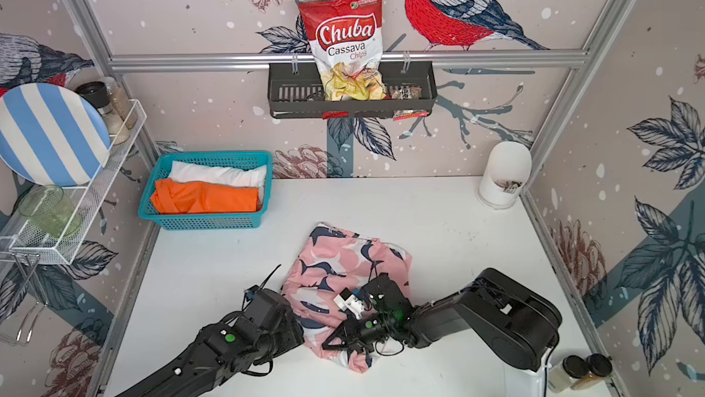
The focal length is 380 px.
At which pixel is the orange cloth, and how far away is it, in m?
(168, 195), 1.081 m
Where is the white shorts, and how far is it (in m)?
(255, 178), 1.139 m
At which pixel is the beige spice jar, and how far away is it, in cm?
(120, 100), 86.5 cm
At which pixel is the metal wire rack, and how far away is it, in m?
(6, 299), 0.683 m
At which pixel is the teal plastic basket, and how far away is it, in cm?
(217, 190), 111.8 cm
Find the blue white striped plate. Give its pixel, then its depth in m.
(52, 135), 0.743 m
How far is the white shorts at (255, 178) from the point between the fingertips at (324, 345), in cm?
53.1
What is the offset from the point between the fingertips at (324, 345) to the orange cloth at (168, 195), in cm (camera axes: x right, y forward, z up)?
-45.0, 20.5, 35.7
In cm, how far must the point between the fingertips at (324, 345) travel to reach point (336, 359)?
5.0
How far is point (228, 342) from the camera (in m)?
0.59
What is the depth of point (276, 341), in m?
0.72
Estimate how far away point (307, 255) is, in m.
1.03
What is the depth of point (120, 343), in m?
0.90
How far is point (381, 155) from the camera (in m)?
1.24
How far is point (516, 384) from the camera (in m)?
0.58
